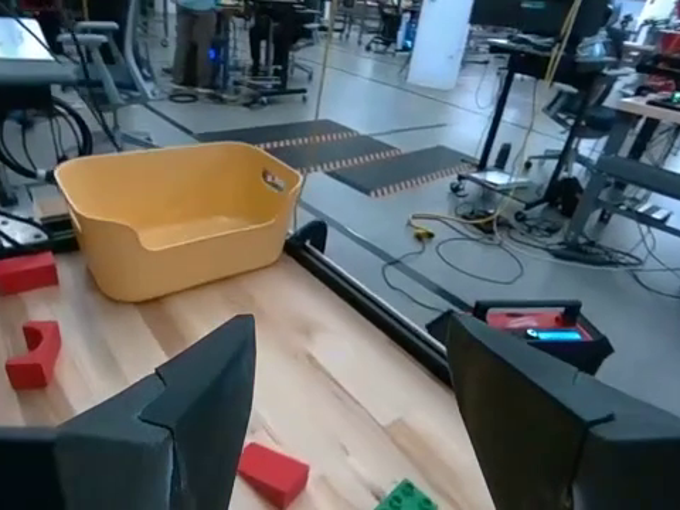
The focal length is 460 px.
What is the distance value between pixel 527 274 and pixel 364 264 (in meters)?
0.91

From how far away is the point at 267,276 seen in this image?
0.61 meters

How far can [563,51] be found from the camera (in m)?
2.62

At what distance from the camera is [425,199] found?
328.0cm

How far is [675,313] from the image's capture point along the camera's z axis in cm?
244.2

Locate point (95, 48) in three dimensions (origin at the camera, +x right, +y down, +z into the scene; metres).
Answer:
(-1.530, -1.290, 2.751)

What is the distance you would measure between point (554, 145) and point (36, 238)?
4008 mm

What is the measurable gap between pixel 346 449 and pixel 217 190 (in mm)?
434

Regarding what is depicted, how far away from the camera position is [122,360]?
1.448ft

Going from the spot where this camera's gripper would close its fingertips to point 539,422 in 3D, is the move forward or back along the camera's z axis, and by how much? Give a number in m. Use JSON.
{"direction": "back", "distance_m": 0.038}

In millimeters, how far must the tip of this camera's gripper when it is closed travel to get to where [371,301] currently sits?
464

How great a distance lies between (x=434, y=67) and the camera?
541.5cm

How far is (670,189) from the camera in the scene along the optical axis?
2.50 meters

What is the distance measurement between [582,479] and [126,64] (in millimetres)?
3512

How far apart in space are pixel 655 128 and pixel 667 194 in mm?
539

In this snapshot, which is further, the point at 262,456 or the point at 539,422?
the point at 262,456

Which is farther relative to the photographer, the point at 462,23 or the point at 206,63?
the point at 462,23

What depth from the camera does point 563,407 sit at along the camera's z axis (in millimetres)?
66

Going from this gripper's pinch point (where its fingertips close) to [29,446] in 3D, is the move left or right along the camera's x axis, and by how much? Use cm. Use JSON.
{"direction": "left", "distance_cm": 2.7}

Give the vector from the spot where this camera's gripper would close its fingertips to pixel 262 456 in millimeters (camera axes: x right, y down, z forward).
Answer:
(-65, 144, 256)

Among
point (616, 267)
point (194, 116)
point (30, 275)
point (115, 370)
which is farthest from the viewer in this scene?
point (194, 116)

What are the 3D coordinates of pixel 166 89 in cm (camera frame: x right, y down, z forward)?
(-176.5, -167.4, 453.2)

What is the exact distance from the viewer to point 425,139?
14.977ft

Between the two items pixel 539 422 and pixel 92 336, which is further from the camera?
pixel 92 336

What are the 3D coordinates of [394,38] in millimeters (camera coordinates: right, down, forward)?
(665, -2689, 5771)

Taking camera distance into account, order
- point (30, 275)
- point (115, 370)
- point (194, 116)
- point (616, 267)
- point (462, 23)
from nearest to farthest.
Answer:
1. point (115, 370)
2. point (30, 275)
3. point (616, 267)
4. point (194, 116)
5. point (462, 23)
